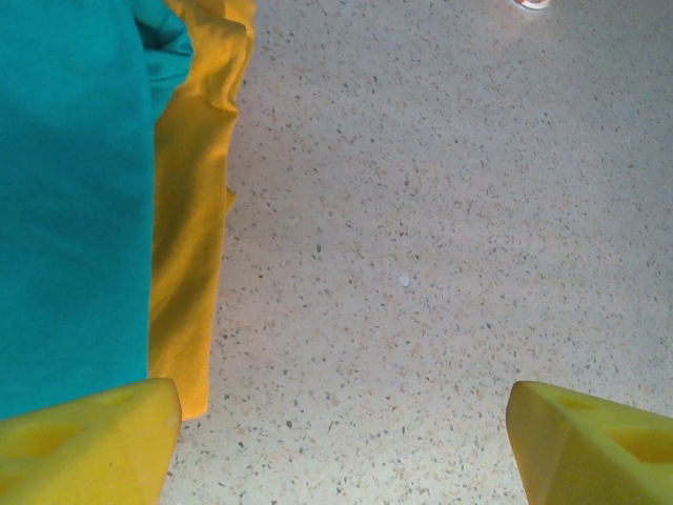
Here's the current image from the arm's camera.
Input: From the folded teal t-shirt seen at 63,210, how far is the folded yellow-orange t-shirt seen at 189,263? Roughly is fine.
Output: approx 5 cm
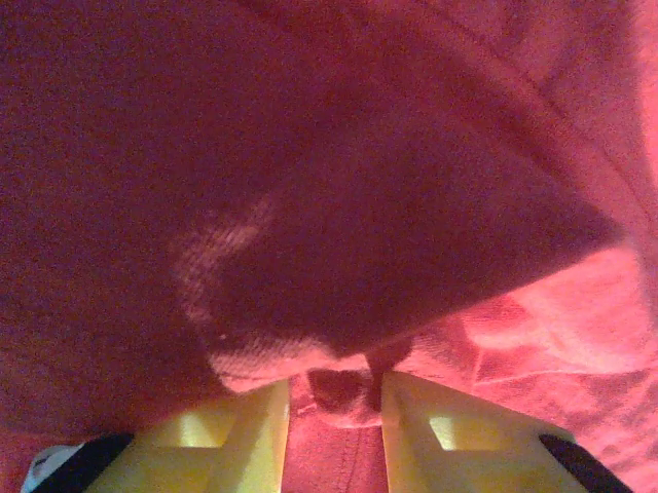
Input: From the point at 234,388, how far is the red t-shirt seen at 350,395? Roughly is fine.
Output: approx 4 cm
